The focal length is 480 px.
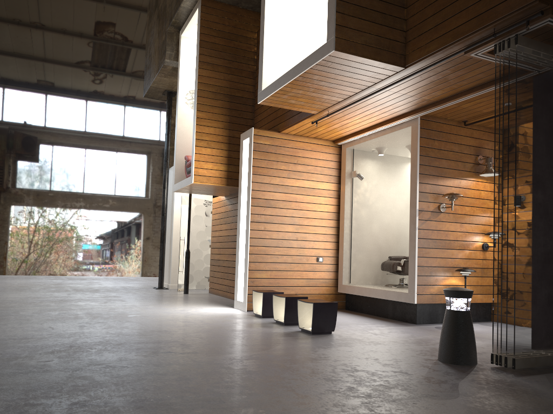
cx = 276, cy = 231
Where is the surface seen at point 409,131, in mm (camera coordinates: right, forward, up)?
(2052, 7373, 1530)

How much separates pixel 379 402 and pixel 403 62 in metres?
3.78

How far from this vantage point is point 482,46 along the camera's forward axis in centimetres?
457

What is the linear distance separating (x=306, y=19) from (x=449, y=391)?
553 centimetres

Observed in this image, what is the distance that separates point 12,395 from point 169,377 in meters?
1.03

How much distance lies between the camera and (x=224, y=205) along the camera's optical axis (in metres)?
10.7

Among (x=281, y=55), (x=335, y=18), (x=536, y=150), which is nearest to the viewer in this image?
(x=536, y=150)

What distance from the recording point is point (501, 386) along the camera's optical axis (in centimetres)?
365

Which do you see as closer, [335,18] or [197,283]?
[335,18]

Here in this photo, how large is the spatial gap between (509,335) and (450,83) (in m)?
3.07

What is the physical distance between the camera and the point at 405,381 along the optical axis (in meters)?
3.69

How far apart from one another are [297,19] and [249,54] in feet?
8.65

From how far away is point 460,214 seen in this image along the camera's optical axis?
23.8ft

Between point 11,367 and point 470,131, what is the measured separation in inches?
265

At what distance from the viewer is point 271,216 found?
8.13m

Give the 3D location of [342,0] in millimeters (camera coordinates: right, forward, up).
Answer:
(684, 4985, 2408)

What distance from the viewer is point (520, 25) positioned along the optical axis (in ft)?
13.8

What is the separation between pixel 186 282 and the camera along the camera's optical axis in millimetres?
10862

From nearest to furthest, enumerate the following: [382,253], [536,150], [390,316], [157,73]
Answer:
[536,150]
[390,316]
[382,253]
[157,73]

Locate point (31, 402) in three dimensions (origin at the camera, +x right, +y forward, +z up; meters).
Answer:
(-1.47, 2.88, -1.04)

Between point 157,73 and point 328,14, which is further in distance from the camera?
point 157,73

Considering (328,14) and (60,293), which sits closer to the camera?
(328,14)

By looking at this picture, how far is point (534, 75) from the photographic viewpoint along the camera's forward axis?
4364 millimetres
